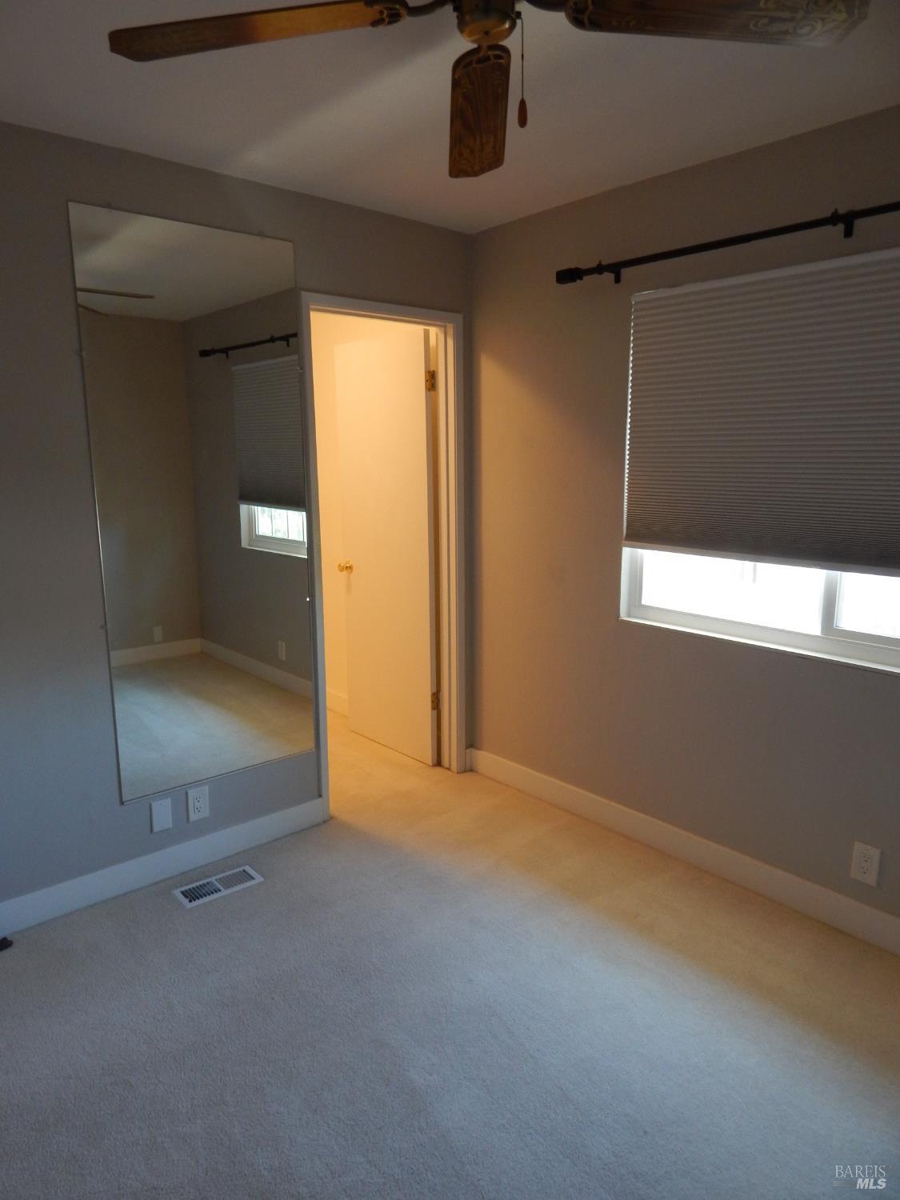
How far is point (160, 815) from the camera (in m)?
2.724
